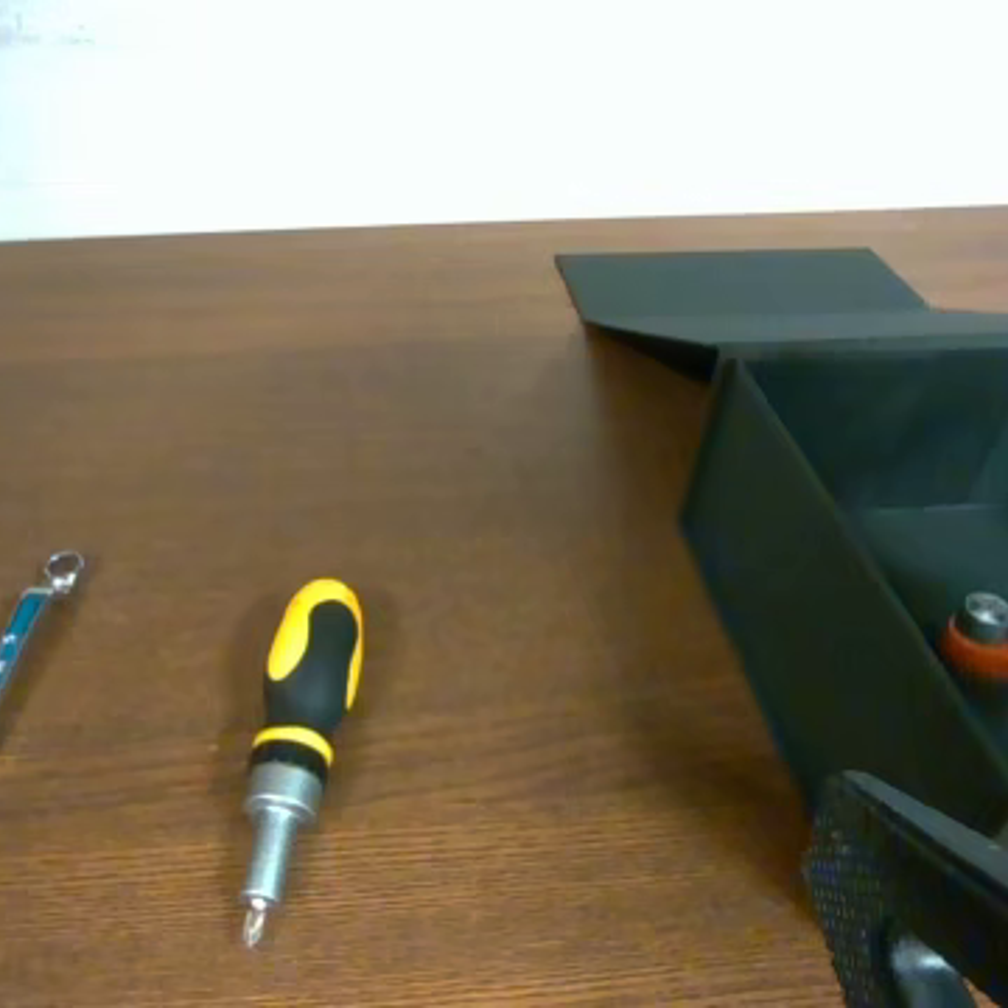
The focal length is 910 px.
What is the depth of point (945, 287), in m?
0.54
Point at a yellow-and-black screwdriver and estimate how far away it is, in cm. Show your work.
Position in the image: (315, 656)
Edge pixels: (272, 906), (329, 581)
Size in pixels = sqrt((329 - 272)^2 + (906 - 581)^2) = 330 px
True size ≈ 10.4 cm
Depth = focal length * true size / size in pixels = 910 * 10.4 / 330 = 28.7 cm
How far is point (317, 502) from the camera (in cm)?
38.6
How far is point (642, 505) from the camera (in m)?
0.39
